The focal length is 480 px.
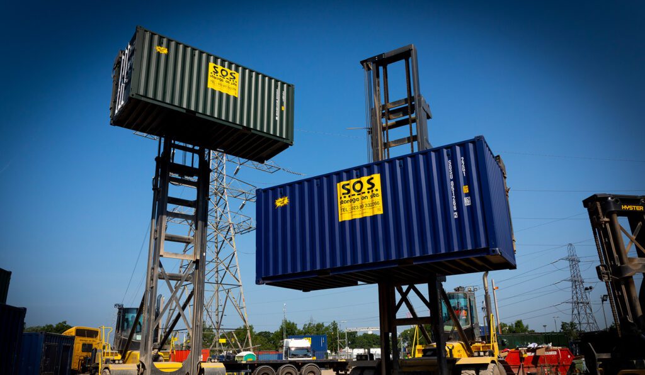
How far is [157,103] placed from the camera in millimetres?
14258

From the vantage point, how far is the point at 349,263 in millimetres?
12430

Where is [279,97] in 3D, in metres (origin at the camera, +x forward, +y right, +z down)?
(17.59, -1.58, -3.29)

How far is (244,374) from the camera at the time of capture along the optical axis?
21.5 m

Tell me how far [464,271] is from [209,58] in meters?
10.4

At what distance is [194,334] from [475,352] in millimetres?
8458

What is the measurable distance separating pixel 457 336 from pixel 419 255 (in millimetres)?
8369

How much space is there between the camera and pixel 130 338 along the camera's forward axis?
47.3 ft

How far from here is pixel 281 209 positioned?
14.4 metres

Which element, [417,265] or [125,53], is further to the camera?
[125,53]

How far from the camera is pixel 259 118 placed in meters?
16.6

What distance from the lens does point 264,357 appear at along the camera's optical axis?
35.5 metres

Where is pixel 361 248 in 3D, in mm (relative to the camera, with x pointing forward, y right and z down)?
(12344, 997, 1581)

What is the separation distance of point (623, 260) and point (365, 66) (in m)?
9.64

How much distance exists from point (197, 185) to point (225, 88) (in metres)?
3.47

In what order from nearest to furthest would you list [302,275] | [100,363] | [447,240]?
1. [447,240]
2. [302,275]
3. [100,363]

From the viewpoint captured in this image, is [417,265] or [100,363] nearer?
[417,265]

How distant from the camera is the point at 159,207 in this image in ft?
50.6

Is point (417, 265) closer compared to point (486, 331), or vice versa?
point (417, 265)

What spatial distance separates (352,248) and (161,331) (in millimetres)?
7280

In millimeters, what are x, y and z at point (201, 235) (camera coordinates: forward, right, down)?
(16078, -4044, 1595)

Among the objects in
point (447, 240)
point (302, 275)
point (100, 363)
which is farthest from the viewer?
point (100, 363)

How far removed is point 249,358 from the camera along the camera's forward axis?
77.9 ft
